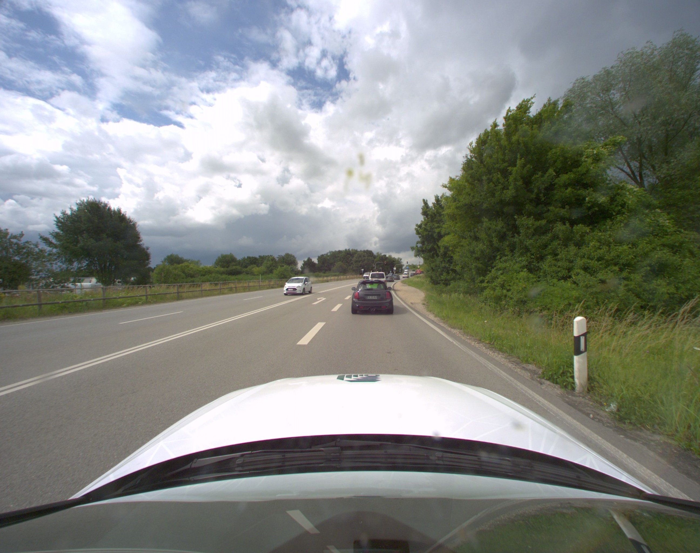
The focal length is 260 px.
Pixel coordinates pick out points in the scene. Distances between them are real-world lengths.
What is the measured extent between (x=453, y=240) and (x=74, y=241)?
46.0m

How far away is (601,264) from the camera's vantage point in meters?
8.25

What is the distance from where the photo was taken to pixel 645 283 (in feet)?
25.6

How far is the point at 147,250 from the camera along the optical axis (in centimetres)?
4104

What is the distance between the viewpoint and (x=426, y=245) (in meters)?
25.4

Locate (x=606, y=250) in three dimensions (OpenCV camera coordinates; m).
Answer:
(8.13, -0.78, 8.48)

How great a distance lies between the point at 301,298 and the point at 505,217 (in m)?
13.5

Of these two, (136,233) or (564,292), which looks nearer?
(564,292)

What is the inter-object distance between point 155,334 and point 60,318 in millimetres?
7186

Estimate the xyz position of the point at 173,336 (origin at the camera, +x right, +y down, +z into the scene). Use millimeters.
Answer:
(-4845, 1637, 7005)

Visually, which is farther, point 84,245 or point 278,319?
point 84,245

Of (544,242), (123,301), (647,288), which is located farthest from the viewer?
(123,301)

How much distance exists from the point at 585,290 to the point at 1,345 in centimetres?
1515

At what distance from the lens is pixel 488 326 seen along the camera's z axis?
7288 millimetres

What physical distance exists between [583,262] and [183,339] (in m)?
12.0

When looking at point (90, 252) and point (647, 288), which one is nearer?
point (647, 288)

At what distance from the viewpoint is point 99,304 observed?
1355 cm

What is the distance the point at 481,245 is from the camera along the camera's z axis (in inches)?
498

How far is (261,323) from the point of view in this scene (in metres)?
8.84

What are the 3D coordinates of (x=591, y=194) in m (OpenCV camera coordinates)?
(8.51, -2.87, 9.43)

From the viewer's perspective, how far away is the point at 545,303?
7.81 metres

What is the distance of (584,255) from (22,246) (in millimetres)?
31093

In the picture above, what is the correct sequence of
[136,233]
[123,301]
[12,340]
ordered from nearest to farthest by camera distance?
[12,340]
[123,301]
[136,233]
